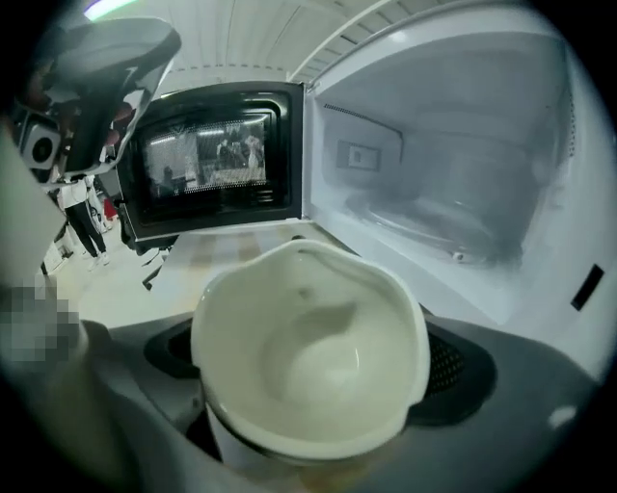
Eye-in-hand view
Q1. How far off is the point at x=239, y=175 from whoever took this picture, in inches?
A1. 8.5

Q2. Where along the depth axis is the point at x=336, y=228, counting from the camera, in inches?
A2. 7.9

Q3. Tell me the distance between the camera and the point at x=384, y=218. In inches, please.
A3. 7.0

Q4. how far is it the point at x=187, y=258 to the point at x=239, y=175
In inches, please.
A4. 6.0

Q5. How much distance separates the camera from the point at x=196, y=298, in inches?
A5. 4.9

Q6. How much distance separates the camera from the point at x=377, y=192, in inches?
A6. 12.2

